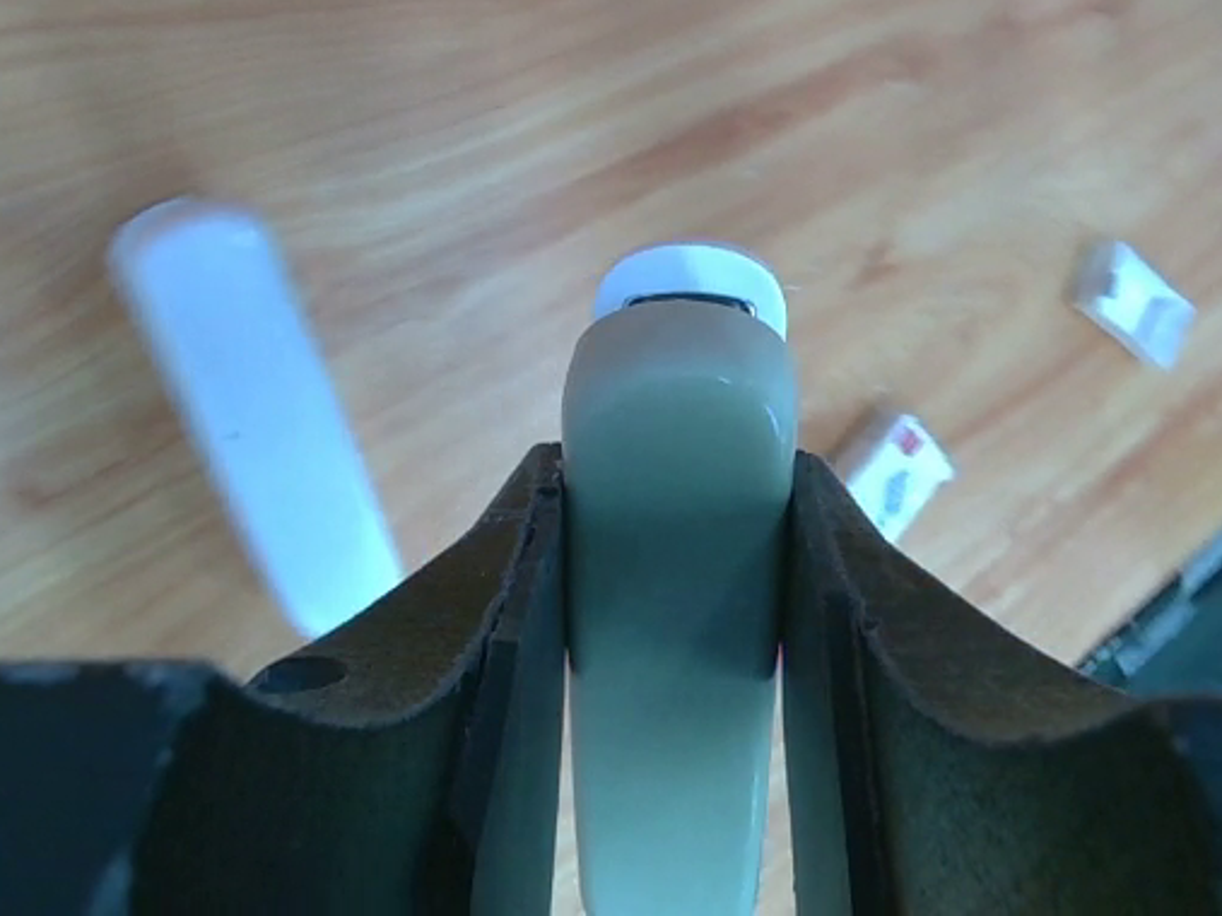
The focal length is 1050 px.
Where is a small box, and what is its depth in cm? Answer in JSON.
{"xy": [895, 468], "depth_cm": 35.5}
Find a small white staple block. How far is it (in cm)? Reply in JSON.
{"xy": [1121, 295], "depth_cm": 42.1}
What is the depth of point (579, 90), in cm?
30.4
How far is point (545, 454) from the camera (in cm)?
13.8
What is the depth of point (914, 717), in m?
0.06
